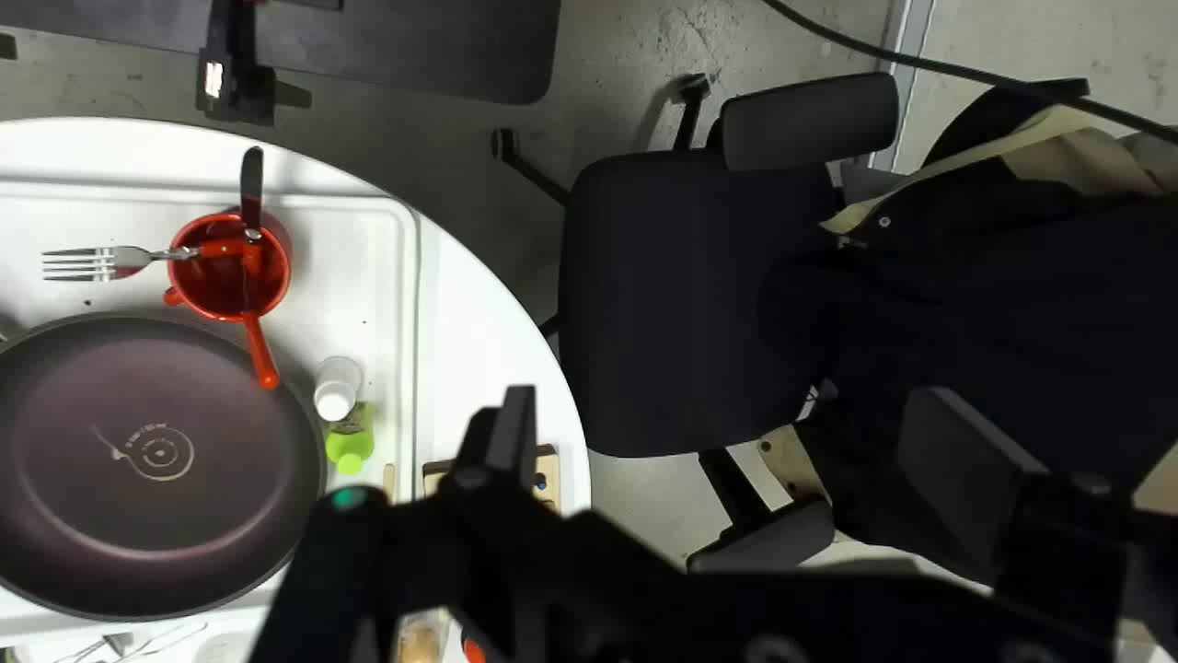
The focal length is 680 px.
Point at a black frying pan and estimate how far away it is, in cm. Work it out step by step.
Position in the image: (156, 460)
Endpoints: (162, 320), (162, 617)
Apparent size = 617 - 320 = 297 px
Real size ≈ 28.4 cm
Distance = focal length · real size / apparent size = 680 · 28.4 / 297 = 65.0 cm
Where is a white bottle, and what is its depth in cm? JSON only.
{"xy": [338, 391], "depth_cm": 61.6}
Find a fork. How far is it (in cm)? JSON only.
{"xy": [101, 261], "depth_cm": 52.3}
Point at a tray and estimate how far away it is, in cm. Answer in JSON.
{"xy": [345, 268], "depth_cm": 64.8}
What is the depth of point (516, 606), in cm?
9.9
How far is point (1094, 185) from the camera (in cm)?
65.7
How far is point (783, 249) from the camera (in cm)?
103.5
